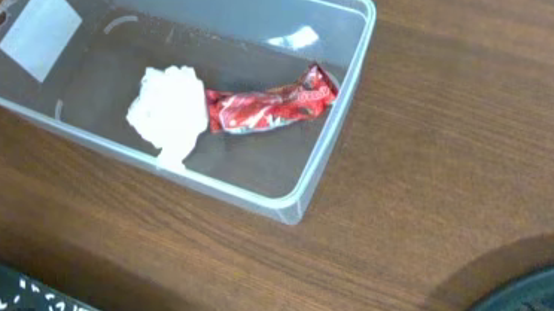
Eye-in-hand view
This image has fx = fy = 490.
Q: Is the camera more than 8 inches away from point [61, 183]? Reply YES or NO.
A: YES.
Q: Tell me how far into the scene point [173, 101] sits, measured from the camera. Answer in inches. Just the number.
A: 17.5
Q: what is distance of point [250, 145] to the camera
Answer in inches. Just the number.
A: 17.6
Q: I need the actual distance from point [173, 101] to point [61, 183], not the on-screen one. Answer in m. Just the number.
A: 0.136
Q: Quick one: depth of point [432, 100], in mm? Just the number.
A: 445
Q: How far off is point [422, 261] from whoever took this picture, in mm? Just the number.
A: 389
